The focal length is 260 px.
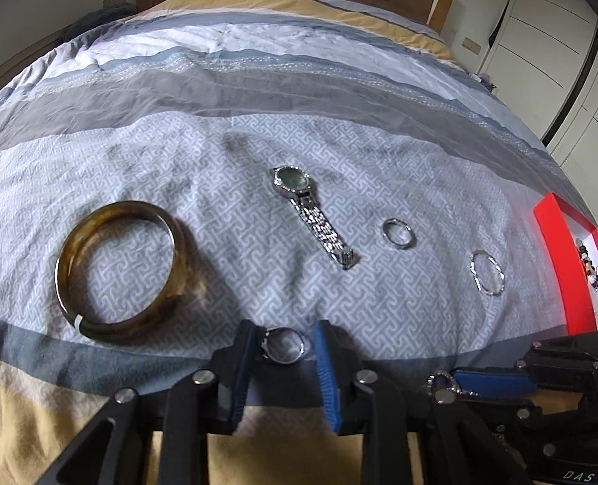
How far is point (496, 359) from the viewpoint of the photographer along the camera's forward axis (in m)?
0.11

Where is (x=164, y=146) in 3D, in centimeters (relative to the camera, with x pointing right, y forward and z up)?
(-9.0, 15.4, 6.7)

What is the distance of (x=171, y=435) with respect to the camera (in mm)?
46

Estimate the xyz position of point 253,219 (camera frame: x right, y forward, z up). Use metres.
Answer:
(-0.024, 0.135, 0.012)

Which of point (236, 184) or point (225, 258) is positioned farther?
point (236, 184)

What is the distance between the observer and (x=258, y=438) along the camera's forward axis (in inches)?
3.23

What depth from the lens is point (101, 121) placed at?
0.579 feet

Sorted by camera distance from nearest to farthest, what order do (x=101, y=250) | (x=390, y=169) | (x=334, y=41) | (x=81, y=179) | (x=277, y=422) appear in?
(x=277, y=422), (x=101, y=250), (x=81, y=179), (x=390, y=169), (x=334, y=41)

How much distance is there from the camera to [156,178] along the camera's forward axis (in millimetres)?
139

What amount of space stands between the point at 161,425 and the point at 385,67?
1.915ft

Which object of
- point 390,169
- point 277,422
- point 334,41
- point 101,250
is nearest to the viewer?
point 277,422

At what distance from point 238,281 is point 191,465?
0.08m

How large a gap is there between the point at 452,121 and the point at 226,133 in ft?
1.07

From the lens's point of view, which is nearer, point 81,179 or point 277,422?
point 277,422

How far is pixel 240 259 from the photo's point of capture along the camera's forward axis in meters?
0.12

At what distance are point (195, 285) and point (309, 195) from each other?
0.08 m

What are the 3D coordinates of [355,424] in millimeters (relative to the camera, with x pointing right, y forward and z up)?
(17, 62, -52)

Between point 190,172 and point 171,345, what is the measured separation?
10.0 centimetres

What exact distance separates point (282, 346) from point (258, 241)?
0.171ft

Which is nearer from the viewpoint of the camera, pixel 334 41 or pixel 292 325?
pixel 292 325

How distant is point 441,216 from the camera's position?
171 mm

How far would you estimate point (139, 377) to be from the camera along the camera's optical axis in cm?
8.4

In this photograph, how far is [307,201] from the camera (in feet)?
0.49
